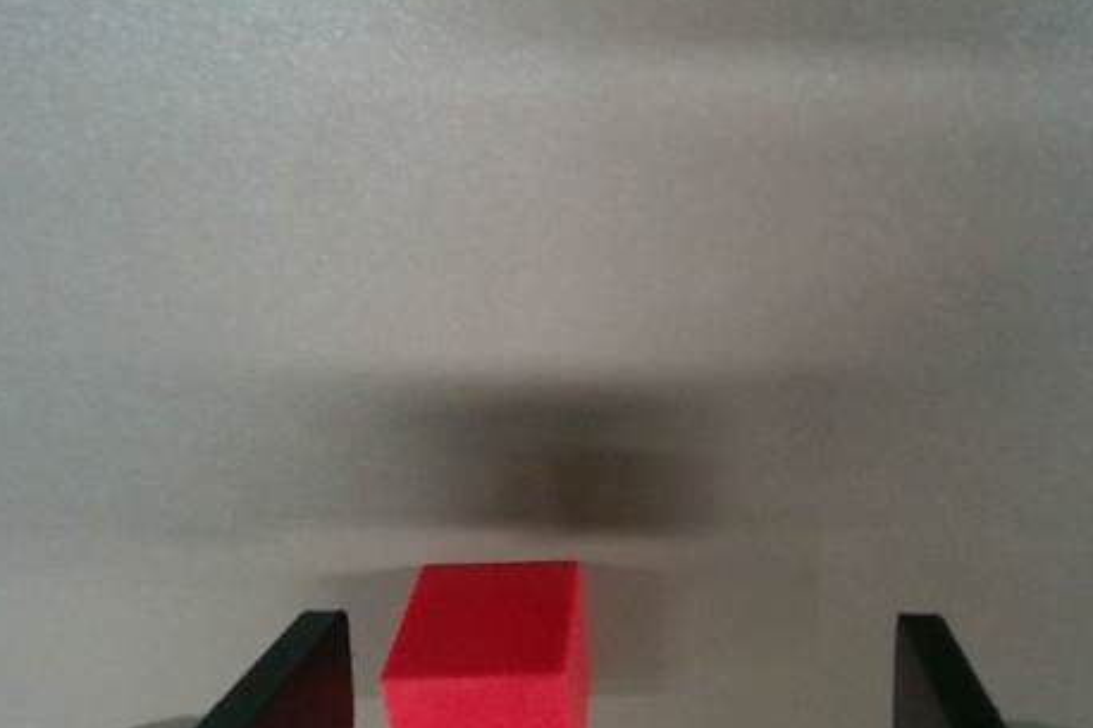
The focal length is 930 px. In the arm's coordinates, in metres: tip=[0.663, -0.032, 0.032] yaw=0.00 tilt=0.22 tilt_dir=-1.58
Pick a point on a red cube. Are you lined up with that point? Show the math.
Red cube: at (485, 683)
Where the gripper would land: (635, 558)
Gap right in the picture ≈ -0.027 m
Gap up in the picture ≈ -0.007 m
Picture right, in the arm's axes = (cos(yaw), sin(yaw)) = (cos(0.00), sin(0.00)) = (1.000, 0.000)
Picture up, in the arm's axes = (-sin(yaw), cos(yaw)) = (0.000, 1.000)
Move = gap right · picture right + gap up · picture up = -0.027 · (1.000, 0.000) + (-0.007) · (0.000, 1.000) = (-0.027, -0.007) m
New position = tip + move = (0.663, -0.032) + (-0.027, -0.007) = (0.636, -0.039) m
Distance to move = √((-0.027)² + (-0.007)²) = 0.028 m
Lined up (within 0.02 m)? 0.028 ≥ 0.02, so no
